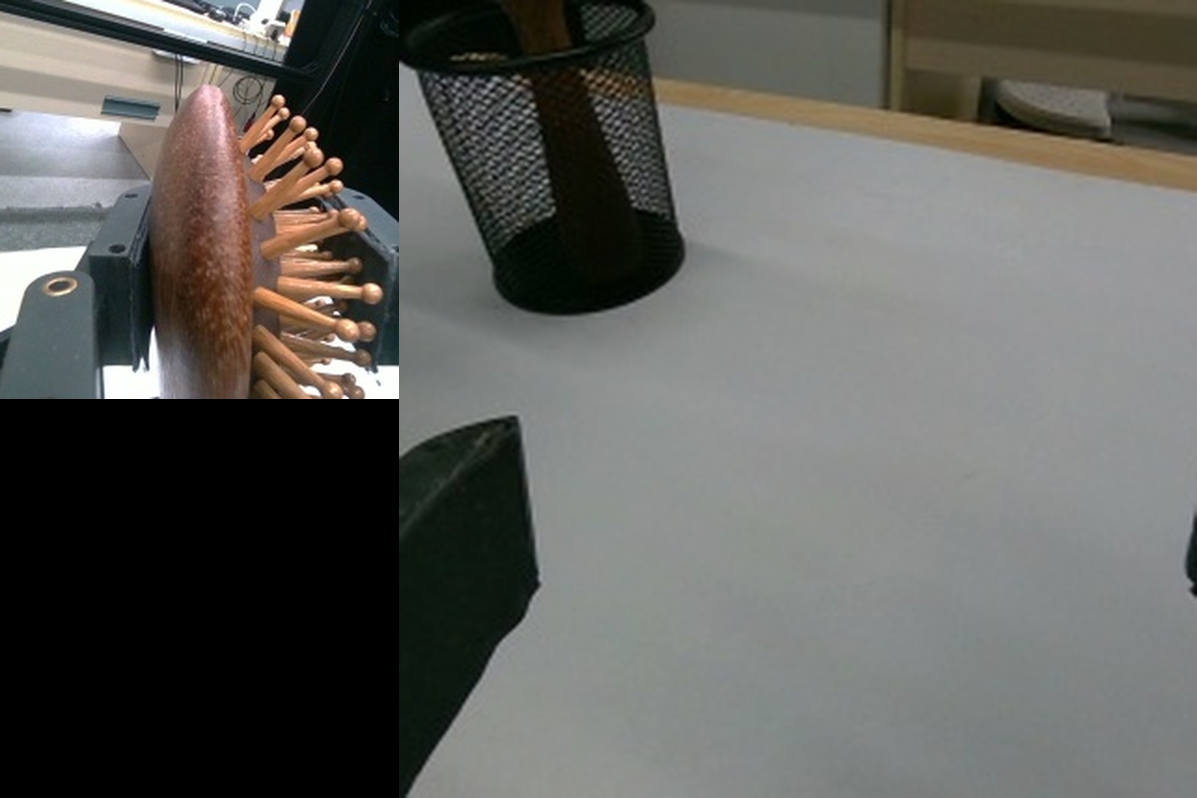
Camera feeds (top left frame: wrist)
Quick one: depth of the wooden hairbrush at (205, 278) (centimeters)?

6.8 cm

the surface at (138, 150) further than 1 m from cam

Yep

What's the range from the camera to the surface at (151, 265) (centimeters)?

8.4 cm

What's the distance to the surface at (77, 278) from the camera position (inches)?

2.9 in

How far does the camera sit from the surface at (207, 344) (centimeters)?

6.6 cm

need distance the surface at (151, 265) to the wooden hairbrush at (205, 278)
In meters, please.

0.020 m

